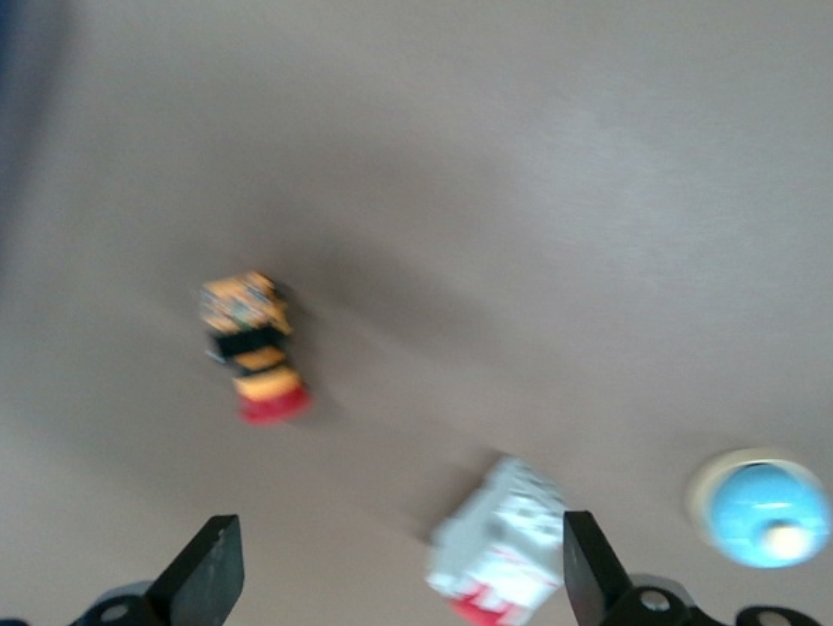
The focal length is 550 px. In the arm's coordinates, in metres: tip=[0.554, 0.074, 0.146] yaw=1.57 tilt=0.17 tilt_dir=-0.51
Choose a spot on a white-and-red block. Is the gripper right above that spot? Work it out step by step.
White-and-red block: at (503, 547)
Going straight down, the gripper lands at: (438, 360)
Gap right in the picture ~ 0.036 m
Gap up in the picture ~ -0.075 m
Picture right, in the arm's axes = (cos(yaw), sin(yaw)) = (cos(1.57), sin(1.57)) = (0.001, 1.000)
Picture up, in the arm's axes = (-sin(yaw), cos(yaw)) = (-1.000, 0.001)
Move = gap right * picture right + gap up * picture up = 0.036 * (0.001, 1.000) + (-0.075) * (-1.000, 0.001) = (0.075, 0.036) m
Goal = tip + move = (0.554, 0.074) + (0.075, 0.036) = (0.629, 0.110) m
Length of the move = sqrt(0.075**2 + 0.036**2) = 0.083 m
Lined up (within 0.02 m)? 0.083 >= 0.02, so no
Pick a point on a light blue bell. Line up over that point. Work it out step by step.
Light blue bell: at (760, 512)
Going straight down, the gripper lands at: (438, 360)
Gap right in the picture ~ 0.172 m
Gap up in the picture ~ -0.072 m
Picture right, in the arm's axes = (cos(yaw), sin(yaw)) = (cos(1.57), sin(1.57)) = (0.001, 1.000)
Picture up, in the arm's axes = (-sin(yaw), cos(yaw)) = (-1.000, 0.001)
Move = gap right * picture right + gap up * picture up = 0.172 * (0.001, 1.000) + (-0.072) * (-1.000, 0.001) = (0.072, 0.172) m
Goal = tip + move = (0.554, 0.074) + (0.072, 0.172) = (0.626, 0.246) m
Length of the move = sqrt(0.072**2 + 0.172**2) = 0.186 m
Lined up to begin with (within 0.02 m)? 0.186 >= 0.02, so no
